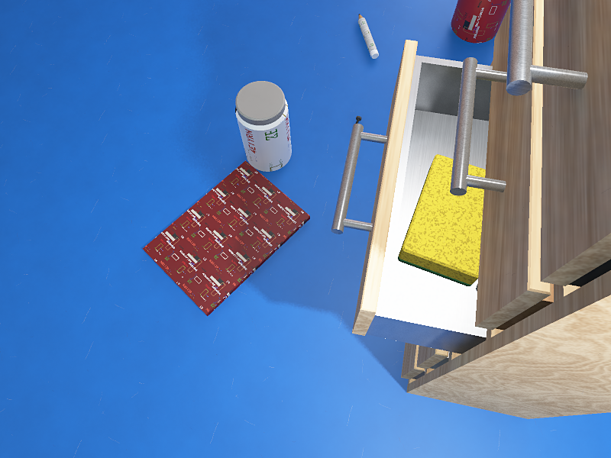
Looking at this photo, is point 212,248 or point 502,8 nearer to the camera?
point 212,248

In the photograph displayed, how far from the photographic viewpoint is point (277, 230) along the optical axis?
70.3cm

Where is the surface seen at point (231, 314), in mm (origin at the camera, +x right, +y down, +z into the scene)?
(-105, 121, 663)

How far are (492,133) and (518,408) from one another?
0.329 m

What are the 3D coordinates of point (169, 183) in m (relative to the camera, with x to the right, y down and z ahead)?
(-0.218, -0.073, 0.751)

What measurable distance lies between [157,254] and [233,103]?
298mm

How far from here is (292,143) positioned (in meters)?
0.778

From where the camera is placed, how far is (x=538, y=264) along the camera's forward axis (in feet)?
0.820

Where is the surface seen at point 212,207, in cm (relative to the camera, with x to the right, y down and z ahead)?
(-14.3, -3.3, 72.2)

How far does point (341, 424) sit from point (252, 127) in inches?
16.22

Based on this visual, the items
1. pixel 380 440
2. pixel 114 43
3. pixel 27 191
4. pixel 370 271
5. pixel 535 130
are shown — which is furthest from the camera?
pixel 114 43

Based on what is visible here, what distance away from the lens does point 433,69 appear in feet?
1.537

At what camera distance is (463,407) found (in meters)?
0.608

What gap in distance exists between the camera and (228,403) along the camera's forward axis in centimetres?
61.6

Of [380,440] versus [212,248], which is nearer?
[380,440]

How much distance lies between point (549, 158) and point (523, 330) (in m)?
0.098

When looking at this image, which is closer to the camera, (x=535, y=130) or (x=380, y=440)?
(x=535, y=130)

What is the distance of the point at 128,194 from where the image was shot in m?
0.745

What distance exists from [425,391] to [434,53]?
23.41 inches

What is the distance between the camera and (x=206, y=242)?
698 millimetres

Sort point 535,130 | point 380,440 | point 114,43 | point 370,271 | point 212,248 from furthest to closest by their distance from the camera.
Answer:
point 114,43 → point 212,248 → point 380,440 → point 370,271 → point 535,130

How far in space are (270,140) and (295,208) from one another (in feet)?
0.363

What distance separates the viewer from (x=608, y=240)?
0.594 ft
